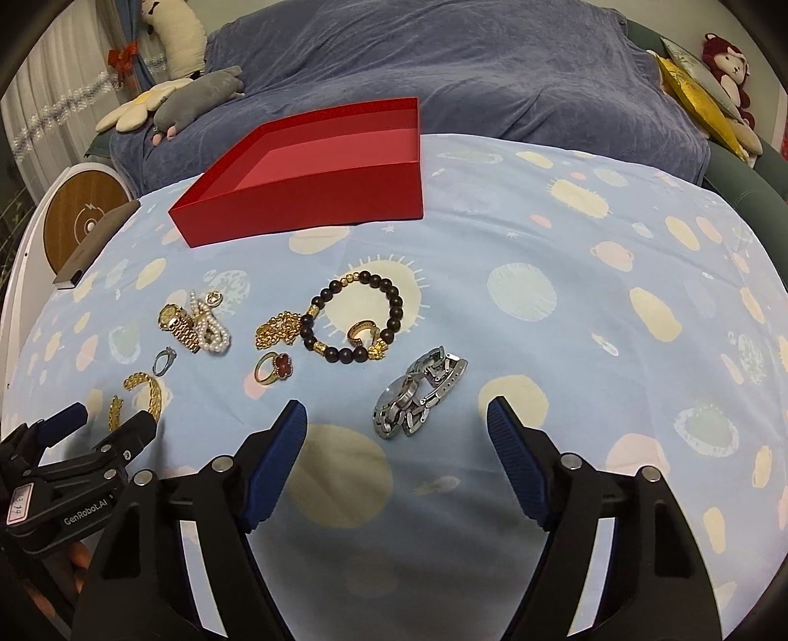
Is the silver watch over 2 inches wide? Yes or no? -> no
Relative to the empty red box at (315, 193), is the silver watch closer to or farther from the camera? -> closer
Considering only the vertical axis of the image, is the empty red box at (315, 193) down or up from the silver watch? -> up
